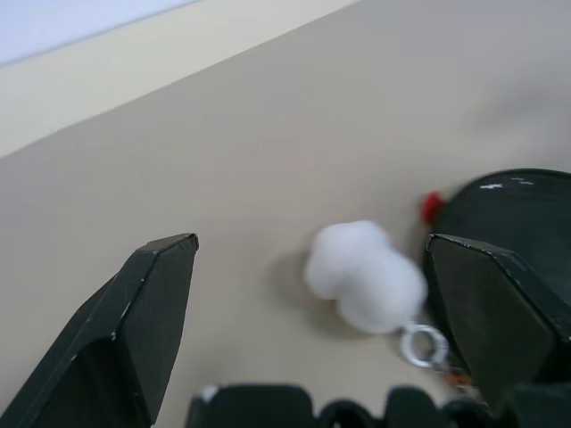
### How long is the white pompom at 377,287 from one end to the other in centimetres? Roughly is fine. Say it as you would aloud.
seven centimetres

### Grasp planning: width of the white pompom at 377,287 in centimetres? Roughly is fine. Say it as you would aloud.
five centimetres

